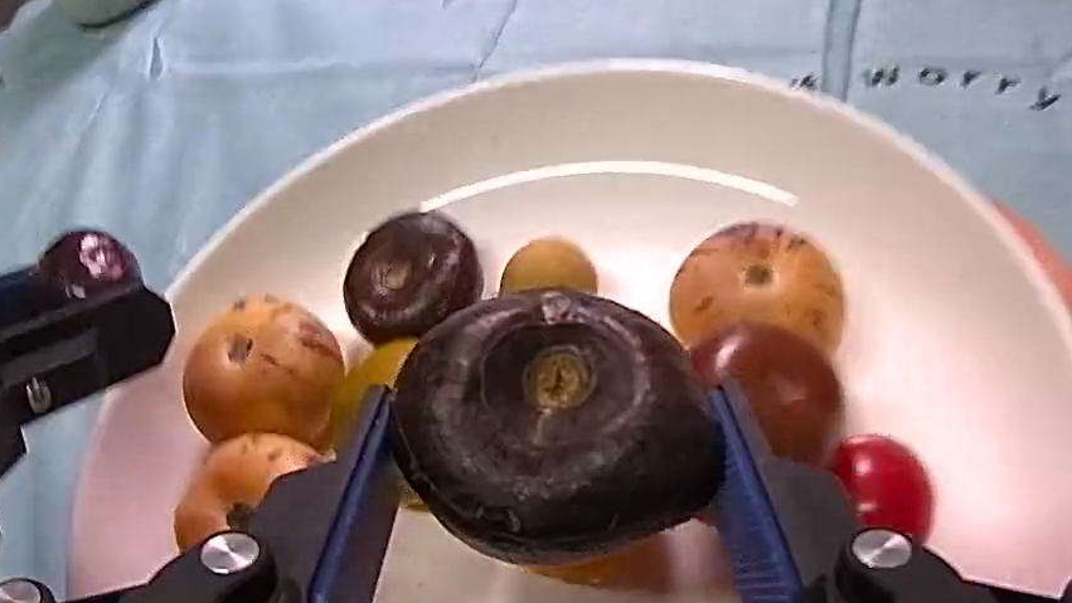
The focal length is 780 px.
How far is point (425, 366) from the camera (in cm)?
11.0
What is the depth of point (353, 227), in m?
0.238
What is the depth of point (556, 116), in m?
0.238
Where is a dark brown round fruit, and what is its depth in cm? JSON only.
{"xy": [552, 422], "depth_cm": 10.2}
